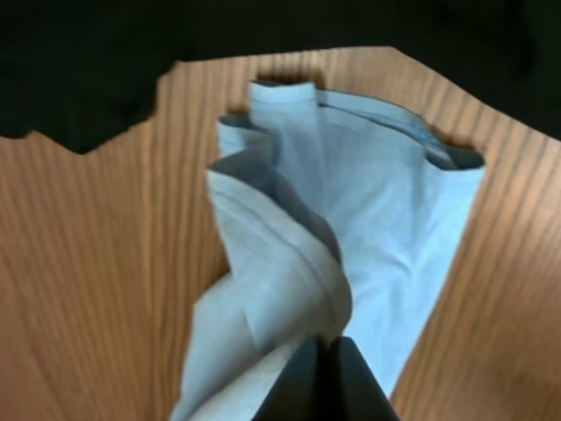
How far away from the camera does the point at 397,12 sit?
18.0 centimetres

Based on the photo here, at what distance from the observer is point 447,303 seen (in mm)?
285

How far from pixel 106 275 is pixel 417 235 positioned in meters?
0.236

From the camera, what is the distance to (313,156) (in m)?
0.240

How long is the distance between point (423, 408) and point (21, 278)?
1.127 feet

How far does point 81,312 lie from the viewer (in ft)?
1.232

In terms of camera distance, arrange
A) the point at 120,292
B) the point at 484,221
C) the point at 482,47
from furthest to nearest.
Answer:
the point at 120,292 → the point at 484,221 → the point at 482,47

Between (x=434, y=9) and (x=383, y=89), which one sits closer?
(x=434, y=9)

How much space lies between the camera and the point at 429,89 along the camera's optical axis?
8.50 inches

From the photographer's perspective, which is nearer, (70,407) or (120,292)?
(120,292)

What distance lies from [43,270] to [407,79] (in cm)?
31.1

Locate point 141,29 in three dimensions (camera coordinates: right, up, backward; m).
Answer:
(-0.070, 0.092, -0.223)

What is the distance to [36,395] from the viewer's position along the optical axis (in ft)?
1.510

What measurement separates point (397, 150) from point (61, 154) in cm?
21.5

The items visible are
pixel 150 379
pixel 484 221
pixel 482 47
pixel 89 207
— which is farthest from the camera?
pixel 150 379

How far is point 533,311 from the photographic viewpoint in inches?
10.69

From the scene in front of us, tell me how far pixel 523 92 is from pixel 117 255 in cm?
28.6

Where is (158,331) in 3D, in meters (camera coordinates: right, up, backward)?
(-0.099, -0.099, -0.366)

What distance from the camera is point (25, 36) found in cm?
23.5

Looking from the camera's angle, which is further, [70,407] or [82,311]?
[70,407]

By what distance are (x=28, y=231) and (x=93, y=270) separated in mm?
54

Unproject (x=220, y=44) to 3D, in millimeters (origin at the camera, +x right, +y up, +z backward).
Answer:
(-30, 86, -226)

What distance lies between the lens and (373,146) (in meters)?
0.235
